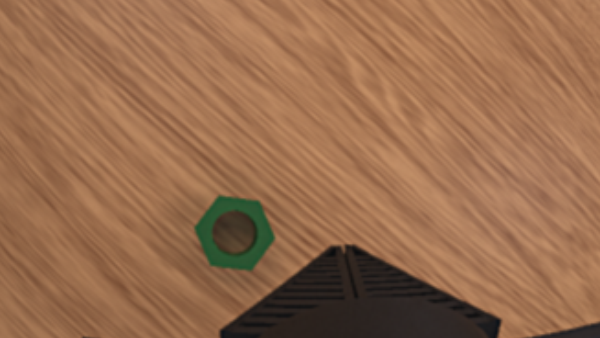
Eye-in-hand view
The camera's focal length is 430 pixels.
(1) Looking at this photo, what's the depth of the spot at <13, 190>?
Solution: 22.4cm
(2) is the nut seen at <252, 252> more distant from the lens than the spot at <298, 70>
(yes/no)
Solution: No
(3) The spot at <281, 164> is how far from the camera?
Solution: 25.8cm
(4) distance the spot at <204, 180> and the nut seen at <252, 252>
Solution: 5.2cm
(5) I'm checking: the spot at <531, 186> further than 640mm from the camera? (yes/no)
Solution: No
